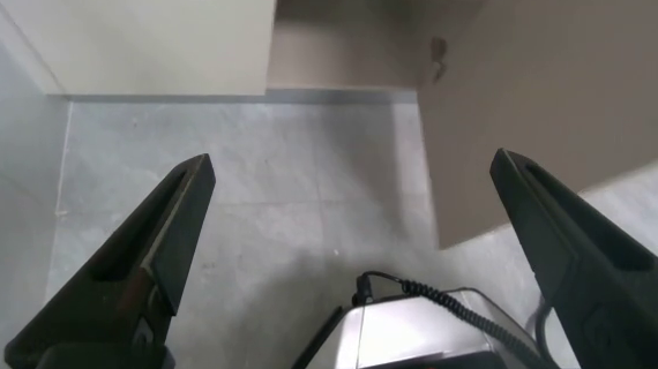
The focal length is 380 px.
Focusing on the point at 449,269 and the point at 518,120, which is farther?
the point at 449,269

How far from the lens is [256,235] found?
2.710 ft

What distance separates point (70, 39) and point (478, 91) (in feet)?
2.385

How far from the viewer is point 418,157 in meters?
0.995

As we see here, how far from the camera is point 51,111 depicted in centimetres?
72.1

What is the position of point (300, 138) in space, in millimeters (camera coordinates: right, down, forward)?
(-74, -113, 939)

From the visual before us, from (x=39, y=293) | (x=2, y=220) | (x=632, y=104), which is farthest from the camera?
(x=39, y=293)

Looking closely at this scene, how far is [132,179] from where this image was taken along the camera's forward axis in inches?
31.80

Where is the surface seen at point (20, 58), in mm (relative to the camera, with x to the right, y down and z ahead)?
(-526, -216, 616)

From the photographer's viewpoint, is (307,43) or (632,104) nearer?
(632,104)

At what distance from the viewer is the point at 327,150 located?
94.4 centimetres

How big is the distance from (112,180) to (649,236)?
4.834 feet

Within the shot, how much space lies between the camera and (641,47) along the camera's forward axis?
455mm

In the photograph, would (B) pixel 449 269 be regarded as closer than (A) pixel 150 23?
No

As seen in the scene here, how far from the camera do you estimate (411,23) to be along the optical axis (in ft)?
3.036

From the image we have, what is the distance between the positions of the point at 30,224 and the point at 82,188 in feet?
0.450

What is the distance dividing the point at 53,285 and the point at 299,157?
22.25 inches

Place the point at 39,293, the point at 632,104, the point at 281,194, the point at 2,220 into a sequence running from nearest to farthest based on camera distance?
the point at 632,104, the point at 2,220, the point at 39,293, the point at 281,194

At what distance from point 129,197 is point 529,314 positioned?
96.2 centimetres

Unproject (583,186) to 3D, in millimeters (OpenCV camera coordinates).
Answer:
(366, 3, 535)

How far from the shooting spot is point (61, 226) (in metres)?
0.734

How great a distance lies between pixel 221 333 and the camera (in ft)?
2.409

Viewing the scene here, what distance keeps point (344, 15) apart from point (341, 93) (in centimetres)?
19.3
